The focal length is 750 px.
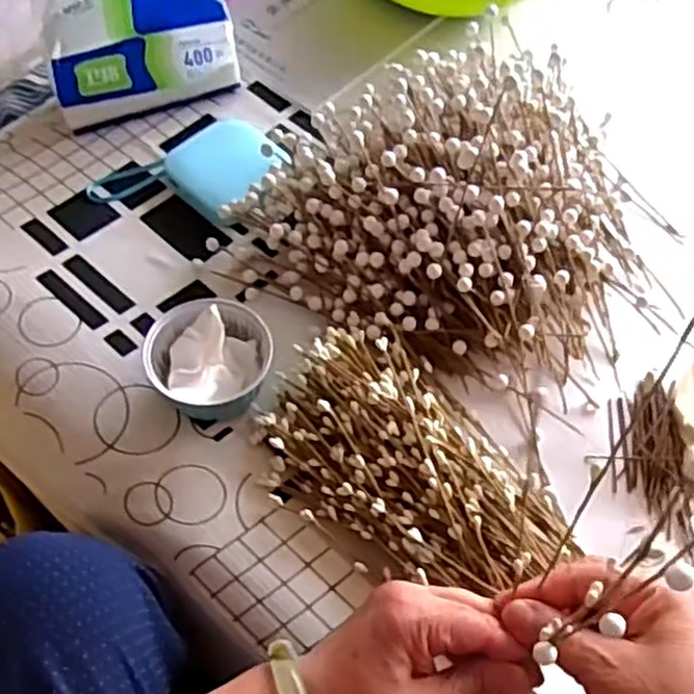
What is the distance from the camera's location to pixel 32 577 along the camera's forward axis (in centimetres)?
38.2

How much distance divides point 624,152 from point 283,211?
0.951ft

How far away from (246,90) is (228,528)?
395 millimetres

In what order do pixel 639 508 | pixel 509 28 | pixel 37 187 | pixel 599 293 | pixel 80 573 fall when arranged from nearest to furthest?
1. pixel 80 573
2. pixel 639 508
3. pixel 599 293
4. pixel 37 187
5. pixel 509 28

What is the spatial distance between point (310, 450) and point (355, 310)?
0.376ft

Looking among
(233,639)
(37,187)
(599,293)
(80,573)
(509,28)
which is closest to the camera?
(80,573)

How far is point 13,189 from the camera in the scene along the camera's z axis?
614 mm

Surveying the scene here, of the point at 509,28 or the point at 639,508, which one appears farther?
the point at 509,28

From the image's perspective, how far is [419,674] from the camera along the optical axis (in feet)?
1.073

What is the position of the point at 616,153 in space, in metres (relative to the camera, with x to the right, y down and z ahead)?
(0.223, -0.154, 0.645)

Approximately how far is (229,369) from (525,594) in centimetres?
25.7

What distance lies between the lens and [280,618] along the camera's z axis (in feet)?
1.432

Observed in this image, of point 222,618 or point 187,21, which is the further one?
point 187,21

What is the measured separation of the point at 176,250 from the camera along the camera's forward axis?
1.909ft

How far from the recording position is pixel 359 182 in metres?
0.536

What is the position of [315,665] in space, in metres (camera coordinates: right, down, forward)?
(-0.015, 0.150, 0.336)

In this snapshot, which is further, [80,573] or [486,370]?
[486,370]

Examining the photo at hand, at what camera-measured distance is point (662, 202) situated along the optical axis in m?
0.626

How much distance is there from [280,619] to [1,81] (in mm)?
535

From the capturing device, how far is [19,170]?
0.626m

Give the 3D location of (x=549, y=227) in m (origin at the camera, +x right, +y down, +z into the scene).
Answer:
(0.137, -0.076, 0.519)

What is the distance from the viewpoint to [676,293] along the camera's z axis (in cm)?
56.9

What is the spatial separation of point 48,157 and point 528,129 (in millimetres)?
377
